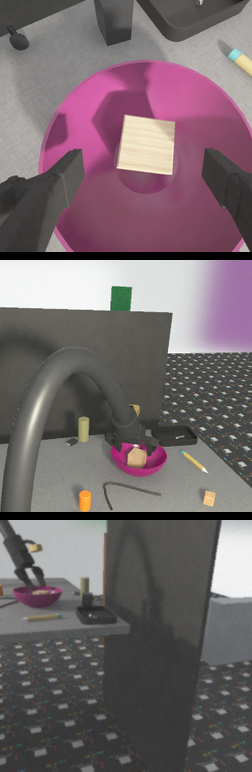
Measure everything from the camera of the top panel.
Which one is more distant from the lens: the bolt at pixel (x=17, y=39) or the block at pixel (x=146, y=145)?
The bolt
Distance of the bowl at pixel (x=144, y=197) from the lens in cm?
About 17.1 centimetres
Which is farther from the spot the photo was taken from, the spot at pixel (x=113, y=155) or the spot at pixel (x=173, y=133)?
The spot at pixel (x=113, y=155)
Along the viewing direction, how far away is the spot at pixel (x=42, y=48) in cm?
About 22.2 centimetres
